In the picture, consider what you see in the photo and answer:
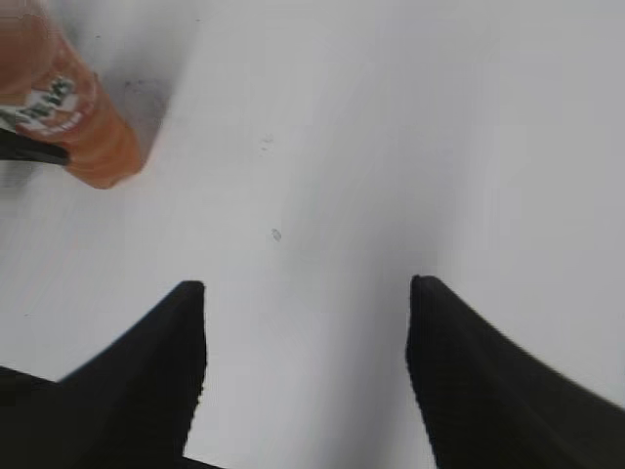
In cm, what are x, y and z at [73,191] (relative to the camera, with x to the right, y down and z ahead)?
(-20.6, -2.2, 41.3)

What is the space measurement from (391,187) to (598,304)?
0.672ft

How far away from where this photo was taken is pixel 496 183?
433 mm

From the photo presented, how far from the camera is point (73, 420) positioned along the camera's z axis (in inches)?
2.58

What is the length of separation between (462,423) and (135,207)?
37.5cm

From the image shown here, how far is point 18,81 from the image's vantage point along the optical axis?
0.251 m

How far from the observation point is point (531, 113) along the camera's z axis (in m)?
0.446

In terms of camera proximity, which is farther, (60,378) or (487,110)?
(487,110)

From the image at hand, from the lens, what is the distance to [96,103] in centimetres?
31.5

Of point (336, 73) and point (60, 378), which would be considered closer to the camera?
point (60, 378)

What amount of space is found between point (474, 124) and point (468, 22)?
101 millimetres

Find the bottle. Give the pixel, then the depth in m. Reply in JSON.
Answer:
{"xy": [68, 113], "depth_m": 0.294}

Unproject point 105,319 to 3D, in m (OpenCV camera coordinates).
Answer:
(-0.173, 0.084, 0.400)

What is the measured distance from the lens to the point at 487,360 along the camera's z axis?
82 millimetres

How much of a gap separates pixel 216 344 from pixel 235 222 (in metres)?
0.104

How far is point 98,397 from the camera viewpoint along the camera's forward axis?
72 millimetres

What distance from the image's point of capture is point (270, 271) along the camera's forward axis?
41.1cm
